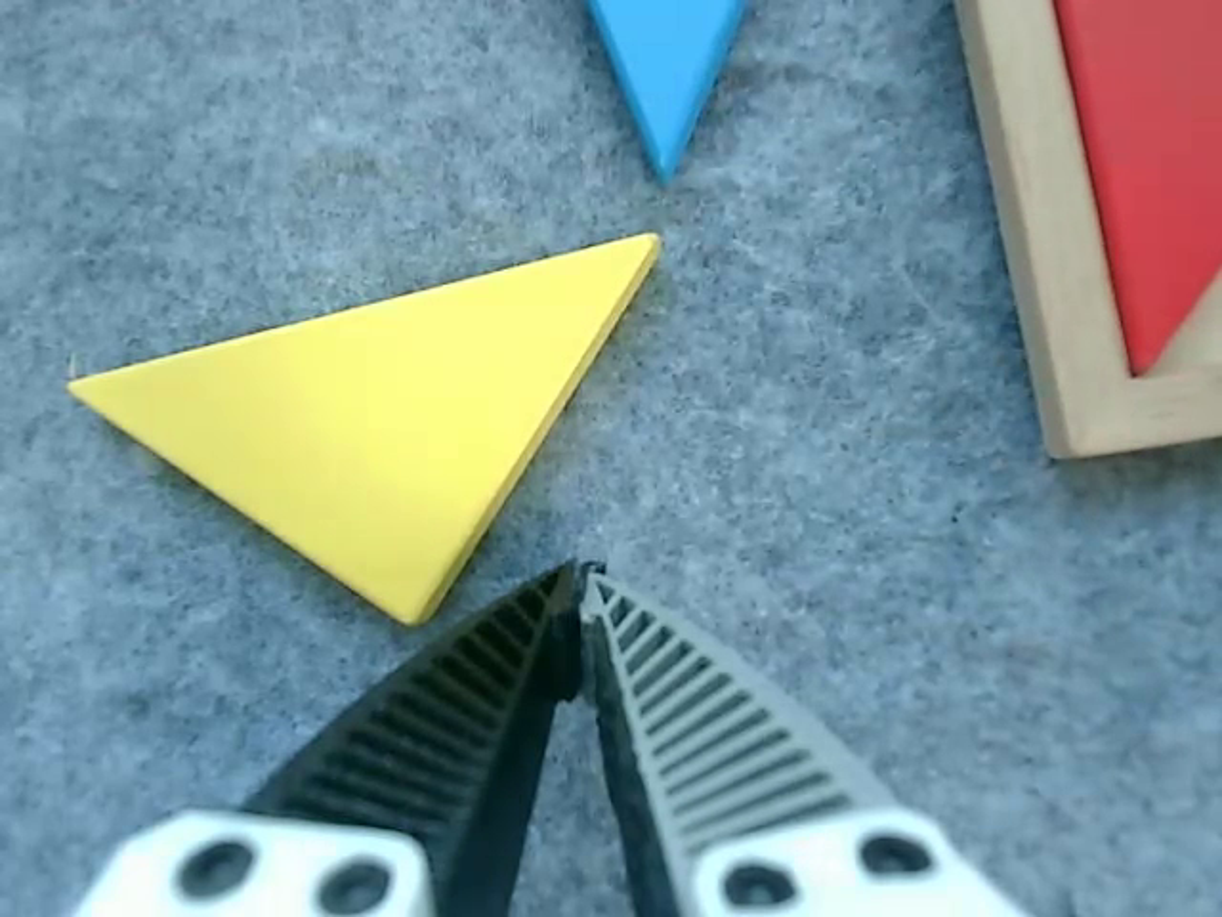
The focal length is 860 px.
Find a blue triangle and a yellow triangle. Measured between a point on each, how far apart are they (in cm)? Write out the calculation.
Blue triangle: at (665, 58), depth ~ 12.3 cm
Yellow triangle: at (380, 421), depth ~ 12.4 cm
Offset across the image ~ 6.6 cm
Depth offset = 12.4 - 12.3 = 0.1 cm
Distance = sqrt(offset across the image**2 + depth offset**2) = sqrt(6.6**2 + 0.1**2) = 6.6 cm
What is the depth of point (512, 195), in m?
0.133
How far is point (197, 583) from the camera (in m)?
0.135
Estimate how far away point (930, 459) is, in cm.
12.5
